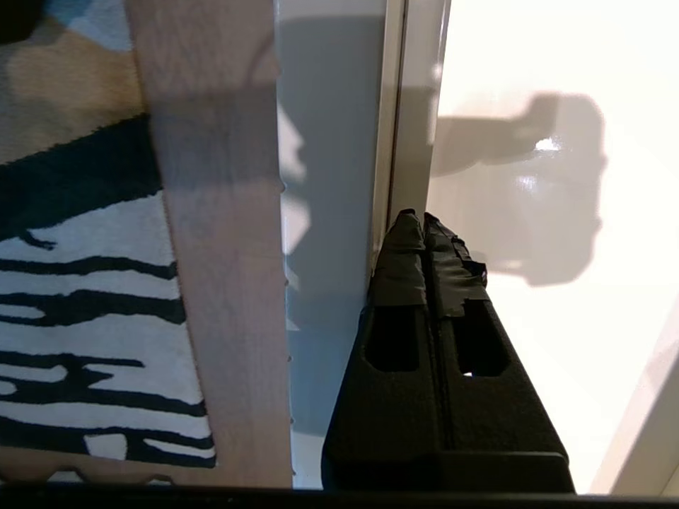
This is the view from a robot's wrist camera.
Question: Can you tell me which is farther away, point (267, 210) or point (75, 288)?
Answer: Point (75, 288)

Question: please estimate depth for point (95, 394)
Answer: 740 millimeters

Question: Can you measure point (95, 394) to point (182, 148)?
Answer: 447 millimeters

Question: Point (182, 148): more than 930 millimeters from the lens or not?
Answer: No

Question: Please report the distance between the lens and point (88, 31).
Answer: 489 millimeters

